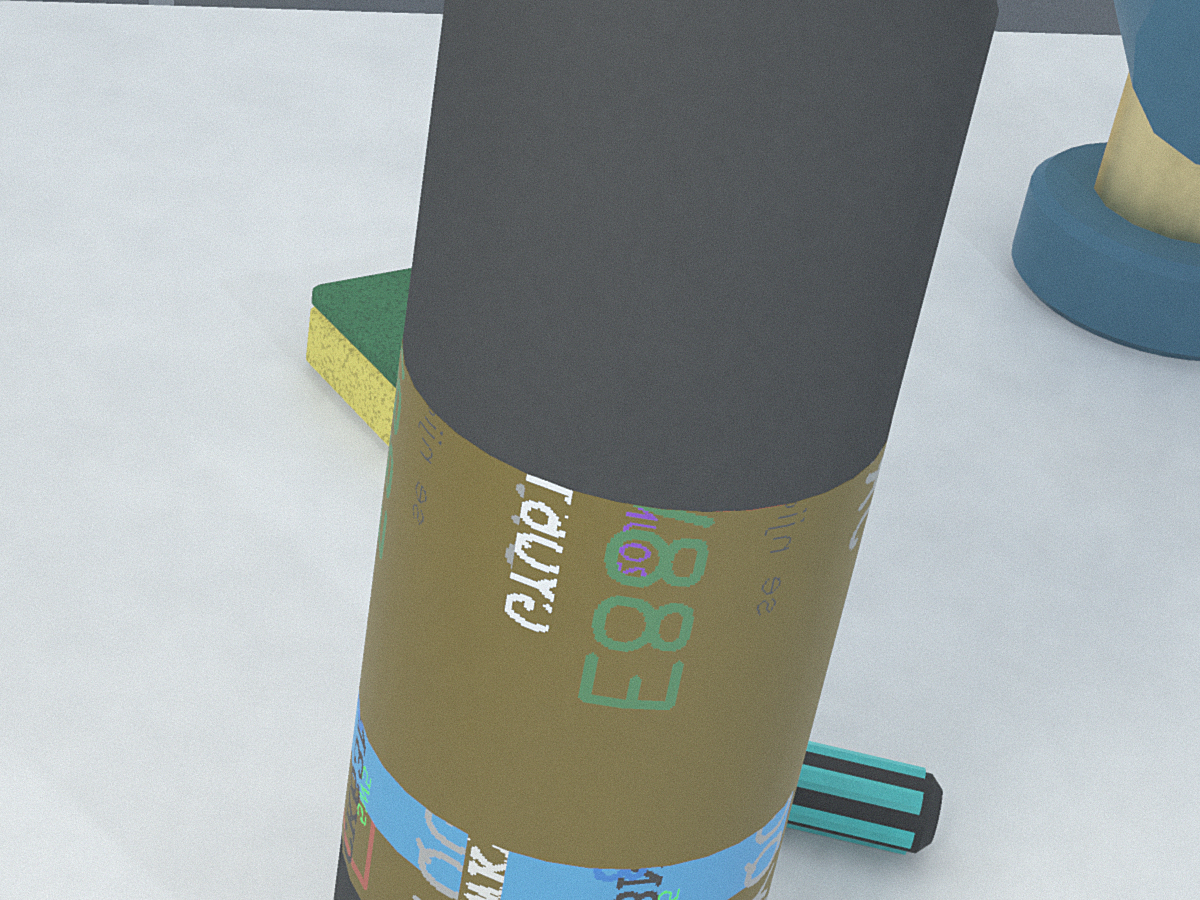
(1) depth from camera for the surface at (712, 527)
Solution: Approx. 37.5cm.
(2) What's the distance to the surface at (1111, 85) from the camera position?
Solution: Approx. 97.8cm.
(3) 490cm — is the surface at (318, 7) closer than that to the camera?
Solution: Yes.
